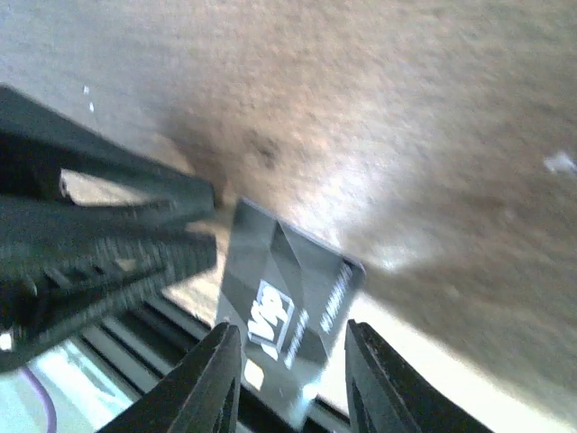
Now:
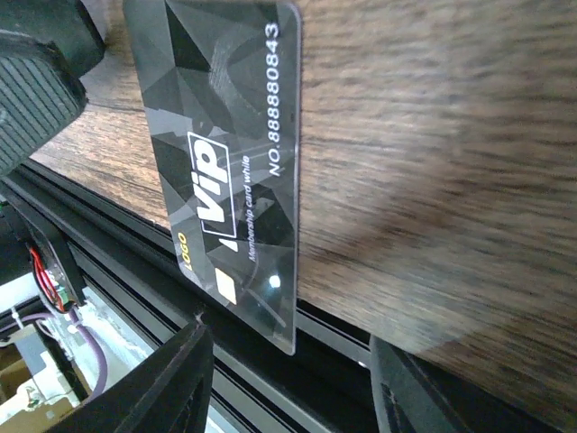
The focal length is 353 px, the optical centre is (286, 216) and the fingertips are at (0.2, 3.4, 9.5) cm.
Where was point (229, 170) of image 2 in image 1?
[290, 315]
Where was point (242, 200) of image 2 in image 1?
[292, 332]
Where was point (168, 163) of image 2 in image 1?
[234, 289]
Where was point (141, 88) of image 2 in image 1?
[229, 242]
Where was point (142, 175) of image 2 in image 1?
[200, 284]
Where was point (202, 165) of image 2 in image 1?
[266, 302]
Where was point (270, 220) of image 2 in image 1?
[312, 350]
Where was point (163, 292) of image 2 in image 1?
[163, 352]
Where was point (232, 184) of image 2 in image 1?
[289, 323]
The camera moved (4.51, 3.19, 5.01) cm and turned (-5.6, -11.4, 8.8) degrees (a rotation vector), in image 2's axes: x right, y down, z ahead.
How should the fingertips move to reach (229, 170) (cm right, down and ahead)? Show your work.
Same point in image 1: (290, 315)
Lens distortion: small
Corrected for the turn = (290, 315) rotated by (5.6, 11.4, -8.8) degrees = (373, 274)
Disparity in x = 373 − 229 = 144 px
Pixels from centre = 373 − 286 = 87 px
Depth = (focal length × move right − pixels from centre × move ahead) ÷ disparity = (353 × 4.51 − 87 × 5.01) ÷ 144 = (1592.03 − 435.87) ÷ 144 = 1156.16 ÷ 144 = 8.0 cm
Right of the camera = (x − centre x) × depth ÷ focal length = (229 − 286) × 8.0 ÷ 353 = -1.3 cm
Down from the camera = (y − centre y) × depth ÷ focal length = (170 − 216) × 8.0 ÷ 353 = -1.0 cm
Offset = (right, down, depth) − fingertips = (-1.3, -1.0, 8.0) − (0.2, 3.4, 9.5) = (-1.5, -4.4, -1.5) cm
If I closed now, would that point be between the fingertips? no
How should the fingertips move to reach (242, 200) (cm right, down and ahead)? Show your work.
Same point in image 1: (292, 332)
Lens distortion: small
Corrected for the turn = (292, 332) rotated by (5.6, 11.4, -8.8) degrees = (377, 290)
Disparity in x = 377 − 242 = 135 px
Pixels from centre = 377 − 286 = 91 px
Depth = (focal length × move right − pixels from centre × move ahead) ÷ disparity = (353 × 4.51 − 91 × 5.01) ÷ 135 = (1592.03 − 455.91) ÷ 135 = 1136.12 ÷ 135 = 8.4 cm
Right of the camera = (x − centre x) × depth ÷ focal length = (242 − 286) × 8.4 ÷ 353 = -1.0 cm
Down from the camera = (y − centre y) × depth ÷ focal length = (200 − 216) × 8.4 ÷ 353 = -0.4 cm
Offset = (right, down, depth) − fingertips = (-1.0, -0.4, 8.4) − (0.2, 3.4, 9.5) = (-1.2, -3.8, -1.1) cm
If I closed now, would that point be between the fingertips? no
